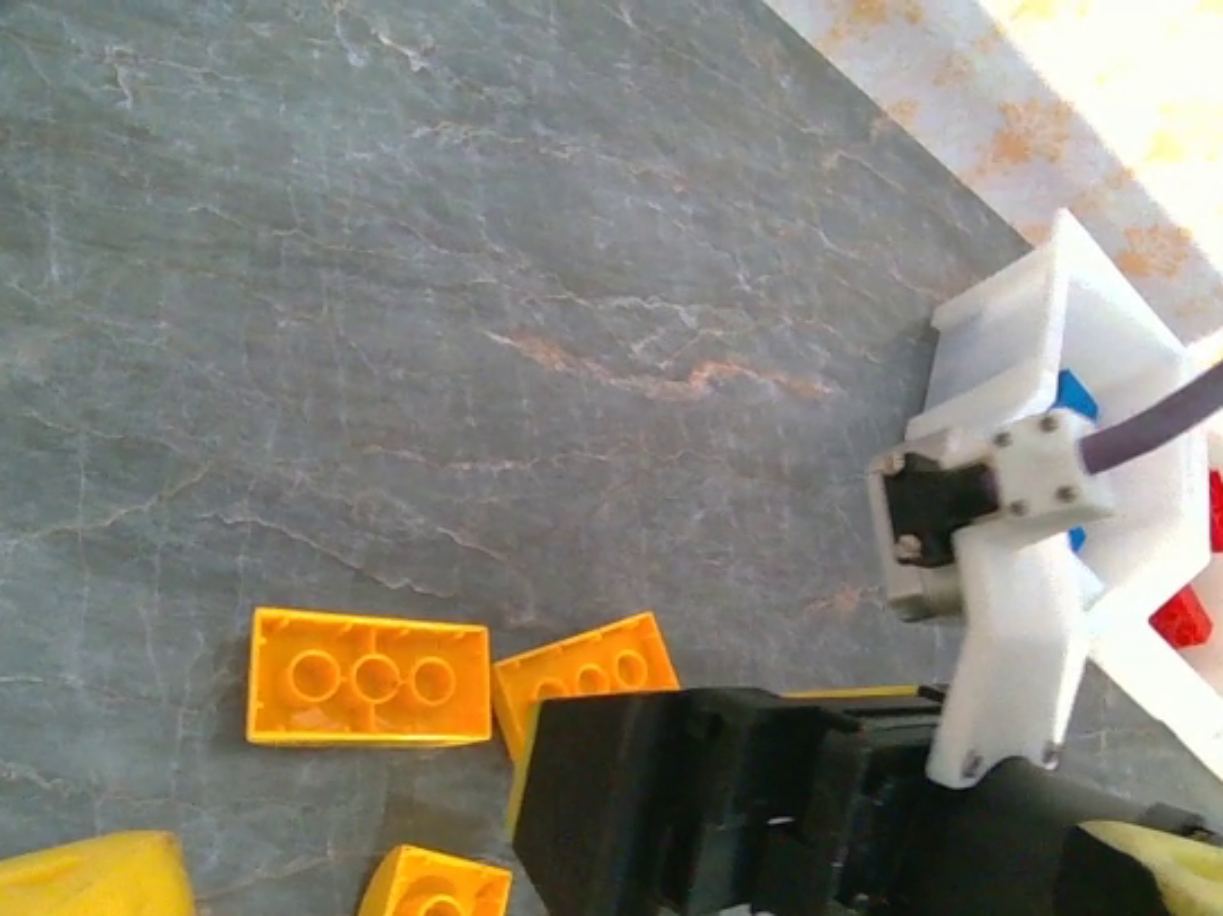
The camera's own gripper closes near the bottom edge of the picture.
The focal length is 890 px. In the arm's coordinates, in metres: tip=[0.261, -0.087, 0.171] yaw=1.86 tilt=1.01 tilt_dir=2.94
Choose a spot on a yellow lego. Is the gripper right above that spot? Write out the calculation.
Yellow lego: at (337, 677)
Spot straight below the gripper: (228, 893)
Offset right in the picture ≈ 0.014 m
Offset up in the picture ≈ 0.051 m
Picture right, in the arm's axes = (cos(yaw), sin(yaw)) = (cos(1.86), sin(1.86)) = (-0.285, 0.958)
Picture up, in the arm's axes = (-sin(yaw), cos(yaw)) = (-0.958, -0.285)
Move = offset right * picture right + offset up * picture up = 0.014 * (-0.285, 0.958) + 0.051 * (-0.958, -0.285) = (-0.053, -0.001) m
New position = tip + move = (0.261, -0.087) + (-0.053, -0.001) = (0.208, -0.088) m
Distance to move = sqrt((-0.053)^2 + (-0.001)^2) = 0.053 m
Lined up (within 0.02 m)? 0.053 >= 0.02, so no
